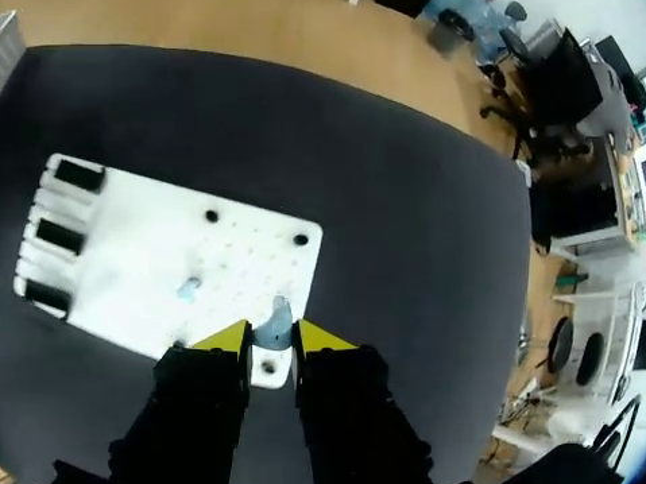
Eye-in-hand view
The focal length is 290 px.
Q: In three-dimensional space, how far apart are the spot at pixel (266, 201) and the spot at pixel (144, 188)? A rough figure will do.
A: 115 mm.
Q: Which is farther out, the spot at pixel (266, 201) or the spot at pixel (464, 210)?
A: The spot at pixel (464, 210).
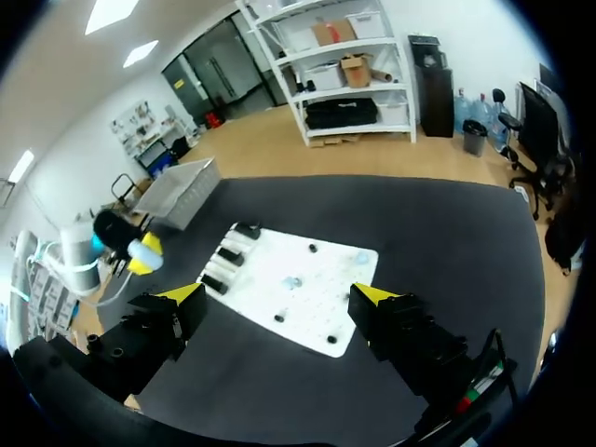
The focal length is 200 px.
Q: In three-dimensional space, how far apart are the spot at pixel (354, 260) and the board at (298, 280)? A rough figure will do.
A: 87 mm.
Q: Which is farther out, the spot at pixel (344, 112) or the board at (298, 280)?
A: The spot at pixel (344, 112).
